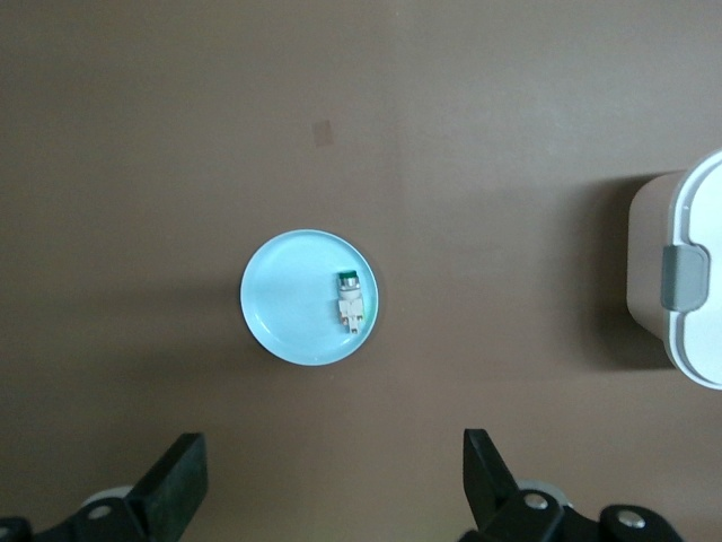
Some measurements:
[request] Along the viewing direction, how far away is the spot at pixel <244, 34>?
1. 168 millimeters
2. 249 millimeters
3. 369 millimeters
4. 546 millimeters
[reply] 4
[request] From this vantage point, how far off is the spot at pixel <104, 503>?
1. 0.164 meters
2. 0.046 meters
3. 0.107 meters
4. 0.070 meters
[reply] 3
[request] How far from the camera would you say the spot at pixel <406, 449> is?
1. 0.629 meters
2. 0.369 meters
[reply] 1
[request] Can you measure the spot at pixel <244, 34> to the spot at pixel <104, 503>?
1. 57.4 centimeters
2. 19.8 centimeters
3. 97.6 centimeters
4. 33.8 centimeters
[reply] 1
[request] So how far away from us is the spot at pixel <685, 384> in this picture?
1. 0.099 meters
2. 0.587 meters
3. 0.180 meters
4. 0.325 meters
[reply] 2
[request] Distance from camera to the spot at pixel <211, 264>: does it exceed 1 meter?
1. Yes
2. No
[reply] 2
